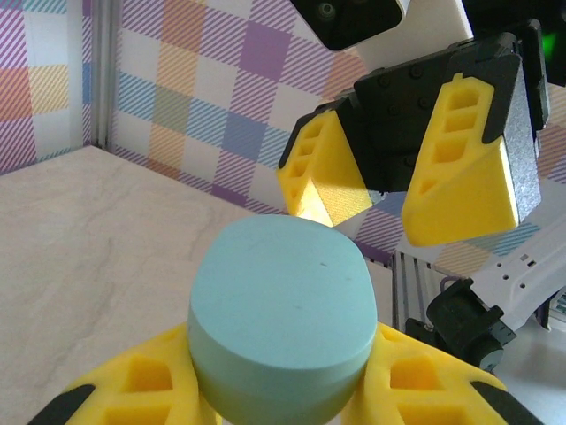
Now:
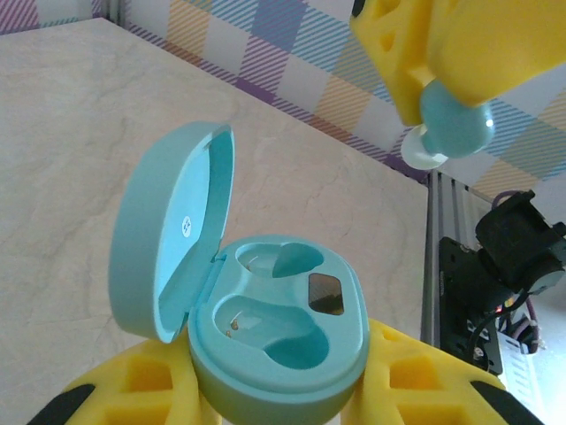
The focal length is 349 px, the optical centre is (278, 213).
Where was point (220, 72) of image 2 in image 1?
[197, 181]
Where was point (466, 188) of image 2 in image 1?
[428, 265]
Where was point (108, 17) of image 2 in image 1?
[97, 143]
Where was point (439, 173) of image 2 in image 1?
[401, 253]
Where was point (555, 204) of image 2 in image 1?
[483, 289]
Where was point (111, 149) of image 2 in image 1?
[99, 270]
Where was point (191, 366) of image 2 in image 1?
on the gripper
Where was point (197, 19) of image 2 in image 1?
[174, 139]
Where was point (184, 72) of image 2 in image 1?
[164, 187]
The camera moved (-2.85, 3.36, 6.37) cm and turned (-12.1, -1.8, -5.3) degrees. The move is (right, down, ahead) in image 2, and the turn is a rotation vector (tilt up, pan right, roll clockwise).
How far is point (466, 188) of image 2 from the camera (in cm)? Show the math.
In image 1: (428, 265)
Lens distortion: small
With the camera's turn undone = (428, 265) rotated by (12.1, 1.8, 5.3) degrees = (437, 205)
Disparity in x = 437 - 466 = -29 px
Pixels from centre = 437 - 278 = 159 px
Depth = (focal length * move right - pixels from centre * move ahead) / disparity = (349 * (-2.85) - 159 * 6.37) / (-29) = (-994.65 - 1012.83) / (-29) = -2007.48 / (-29) = 69.2 cm
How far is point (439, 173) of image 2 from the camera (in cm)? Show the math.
In image 1: (401, 253)
Lens distortion: small
With the camera's turn undone = (401, 253) rotated by (12.1, 1.8, 5.3) degrees = (412, 191)
Disparity in x = 412 - 439 = -27 px
Pixels from centre = 412 - 278 = 134 px
Depth = (focal length * move right - pixels from centre * move ahead) / disparity = (349 * (-2.85) - 134 * 6.37) / (-27) = (-994.65 - 853.58) / (-27) = -1848.23 / (-27) = 68.5 cm
